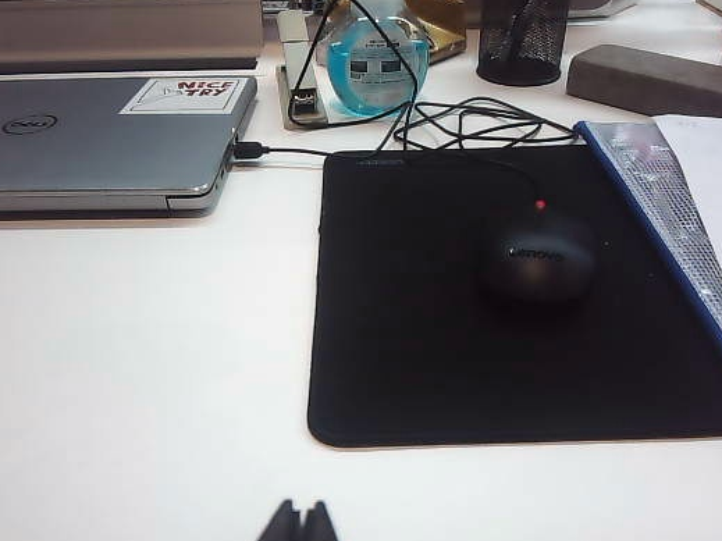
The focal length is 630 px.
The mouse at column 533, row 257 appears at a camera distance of 13in.
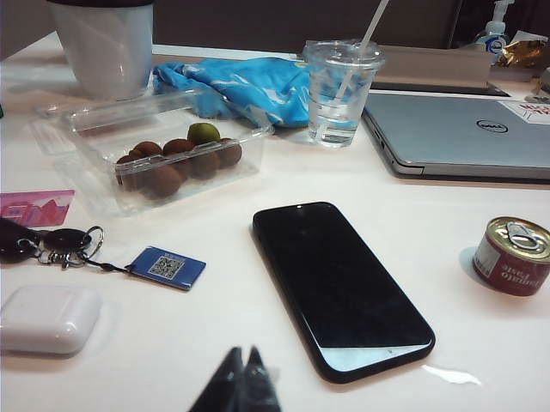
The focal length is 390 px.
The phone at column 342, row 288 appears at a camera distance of 11in.
